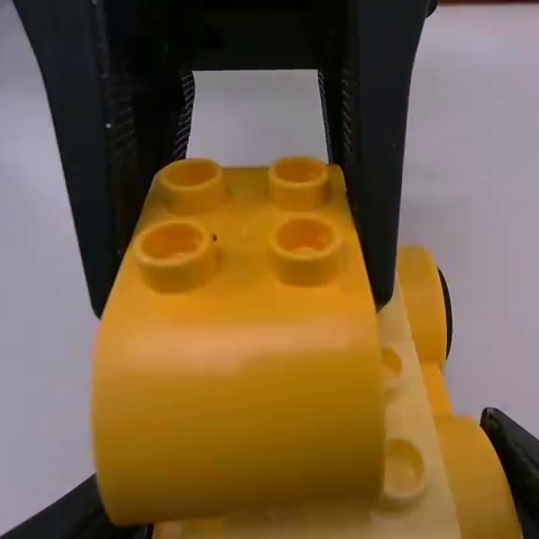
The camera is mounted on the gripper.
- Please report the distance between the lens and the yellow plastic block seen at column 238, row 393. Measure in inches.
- Roughly 1.9 inches.
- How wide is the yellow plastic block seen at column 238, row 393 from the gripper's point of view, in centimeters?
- Roughly 3.2 centimeters.
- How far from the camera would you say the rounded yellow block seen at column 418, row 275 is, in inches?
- Roughly 3.9 inches.
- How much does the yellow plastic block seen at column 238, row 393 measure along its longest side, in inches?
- Roughly 1.9 inches.
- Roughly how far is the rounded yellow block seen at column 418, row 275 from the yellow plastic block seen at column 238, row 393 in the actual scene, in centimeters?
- Roughly 6.1 centimeters.
